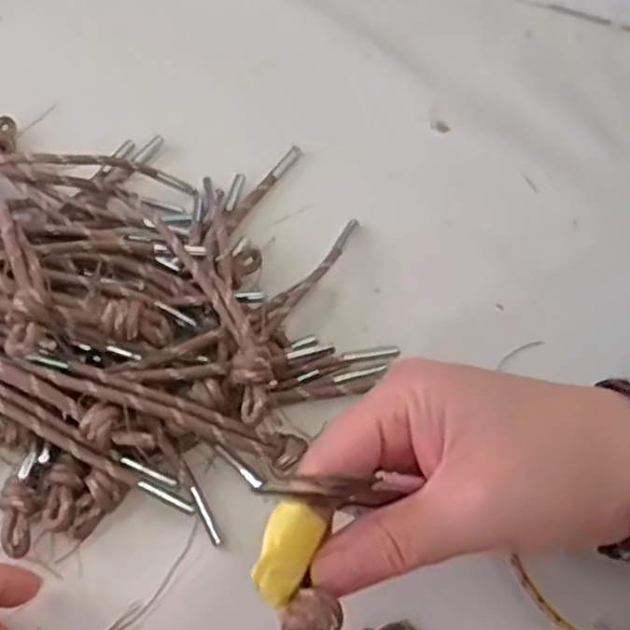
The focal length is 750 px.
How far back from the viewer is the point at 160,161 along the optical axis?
402 mm

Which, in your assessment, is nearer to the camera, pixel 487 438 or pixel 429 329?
pixel 487 438

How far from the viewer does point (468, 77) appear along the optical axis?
1.396 feet

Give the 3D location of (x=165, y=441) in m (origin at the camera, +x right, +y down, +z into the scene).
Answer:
(-0.061, 0.051, 0.302)

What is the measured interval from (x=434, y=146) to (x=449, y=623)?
0.234m

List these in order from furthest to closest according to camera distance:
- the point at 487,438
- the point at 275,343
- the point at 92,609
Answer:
the point at 275,343 → the point at 92,609 → the point at 487,438

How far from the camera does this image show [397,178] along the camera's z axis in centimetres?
38.8

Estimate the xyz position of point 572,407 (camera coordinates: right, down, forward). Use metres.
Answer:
(0.077, 0.027, 0.231)

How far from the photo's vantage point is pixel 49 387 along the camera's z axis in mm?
292

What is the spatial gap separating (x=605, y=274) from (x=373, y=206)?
11.5cm

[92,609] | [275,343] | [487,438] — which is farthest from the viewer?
[275,343]

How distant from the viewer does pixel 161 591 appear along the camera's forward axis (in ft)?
0.945

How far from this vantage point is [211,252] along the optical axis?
1.131 ft

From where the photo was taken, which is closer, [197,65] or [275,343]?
[275,343]

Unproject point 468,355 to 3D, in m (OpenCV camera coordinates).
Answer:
(0.068, 0.017, 0.340)

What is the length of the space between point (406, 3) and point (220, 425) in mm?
299

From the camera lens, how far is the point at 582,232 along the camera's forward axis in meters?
0.370

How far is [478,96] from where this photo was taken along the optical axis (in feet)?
1.371

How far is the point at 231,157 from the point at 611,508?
0.847ft

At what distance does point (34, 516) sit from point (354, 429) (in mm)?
142

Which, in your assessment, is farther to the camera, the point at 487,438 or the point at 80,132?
the point at 80,132

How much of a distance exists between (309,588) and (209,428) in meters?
0.087

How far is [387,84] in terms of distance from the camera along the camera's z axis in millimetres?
419
